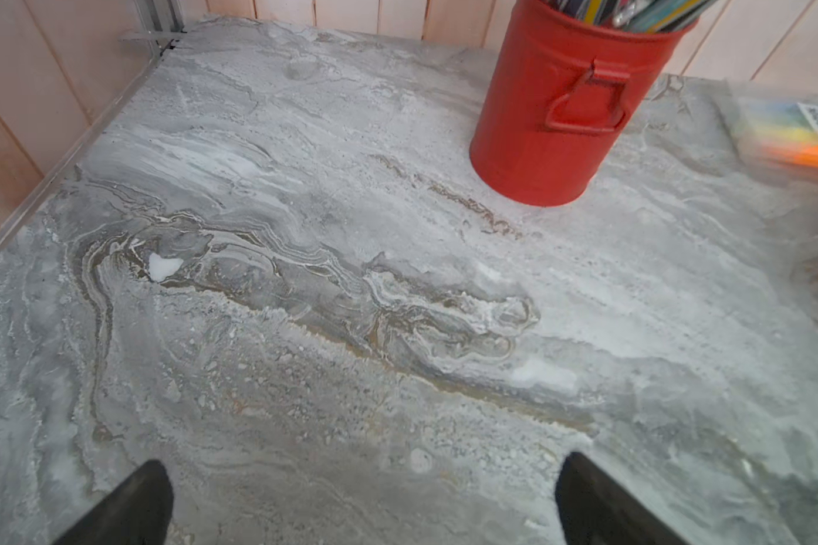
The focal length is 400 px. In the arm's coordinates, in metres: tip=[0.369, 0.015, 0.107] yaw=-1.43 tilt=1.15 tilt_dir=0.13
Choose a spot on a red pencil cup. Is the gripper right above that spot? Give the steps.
Red pencil cup: pixel (567, 101)
Spot straight below the gripper: (353, 531)
Error right in the picture ≈ 0.116 m
Error up in the picture ≈ 0.179 m
Picture right, in the arm's axes = (cos(yaw), sin(yaw)) = (cos(-1.43), sin(-1.43)) = (0.140, -0.990)
Picture up, in the arm's axes = (-sin(yaw), cos(yaw)) = (0.990, 0.140)
Move = error right × picture right + error up × picture up = 0.116 × (0.140, -0.990) + 0.179 × (0.990, 0.140) = (0.193, -0.090) m
New position = tip + move = (0.369, 0.015) + (0.193, -0.090) = (0.562, -0.075) m
Length of the move = √(0.193² + (-0.090)²) = 0.213 m
Lined up (within 0.02 m)? 0.213 ≥ 0.02, so no
